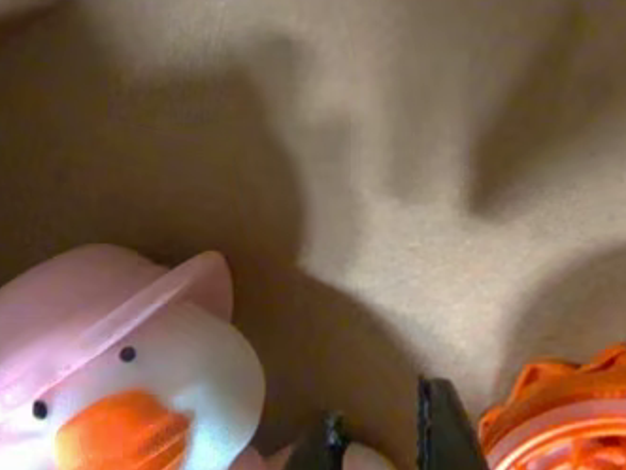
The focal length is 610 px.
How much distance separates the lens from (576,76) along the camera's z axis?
0.101m

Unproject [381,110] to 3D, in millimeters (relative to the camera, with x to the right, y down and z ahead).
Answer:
(13, -23, 112)

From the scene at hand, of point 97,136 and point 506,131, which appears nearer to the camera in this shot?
point 506,131

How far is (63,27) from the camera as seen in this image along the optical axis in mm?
124

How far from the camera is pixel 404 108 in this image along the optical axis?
0.364ft

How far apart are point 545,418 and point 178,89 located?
9.3 centimetres

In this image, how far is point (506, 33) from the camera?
102mm

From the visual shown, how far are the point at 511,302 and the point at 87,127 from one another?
3.69 inches

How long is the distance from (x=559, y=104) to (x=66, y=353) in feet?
0.311

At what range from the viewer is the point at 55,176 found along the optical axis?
0.136m

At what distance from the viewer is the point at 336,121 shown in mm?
115

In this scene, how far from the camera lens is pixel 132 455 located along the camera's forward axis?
0.106m

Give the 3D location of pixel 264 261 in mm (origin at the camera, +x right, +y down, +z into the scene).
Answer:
(-10, 5, 129)

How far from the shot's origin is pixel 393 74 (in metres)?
0.109

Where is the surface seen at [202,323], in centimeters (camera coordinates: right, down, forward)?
(-2.1, 1.7, 11.8)

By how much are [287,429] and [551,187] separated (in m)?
0.080

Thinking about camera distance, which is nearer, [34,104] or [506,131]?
[506,131]

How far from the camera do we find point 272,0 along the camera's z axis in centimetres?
11.1

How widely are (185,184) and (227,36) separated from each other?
31 millimetres

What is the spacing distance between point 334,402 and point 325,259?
3.4 cm

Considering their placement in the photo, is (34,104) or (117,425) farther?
(34,104)
